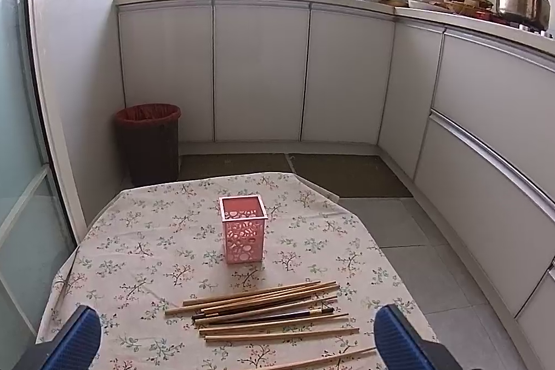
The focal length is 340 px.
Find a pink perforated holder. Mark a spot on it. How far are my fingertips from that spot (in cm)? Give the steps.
Where the fingertips would meet: pixel (239, 304), depth: about 13.1 cm
Pink perforated holder: pixel (246, 244), depth: about 60.5 cm
Forward = object depth - fingertip depth = 60.5 - 13.1 = 47.4 cm
Right of the fingertips: about 1.3 cm
Down from the fingertips: about 1.5 cm
Total distance = sqrt(forward^2 + right^2 + down^2) = sqrt(47.4^2 + 1.3^2 + 1.5^2) = 47.4 cm
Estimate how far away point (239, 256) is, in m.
0.622
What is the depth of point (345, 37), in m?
1.274
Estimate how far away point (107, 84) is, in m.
1.151
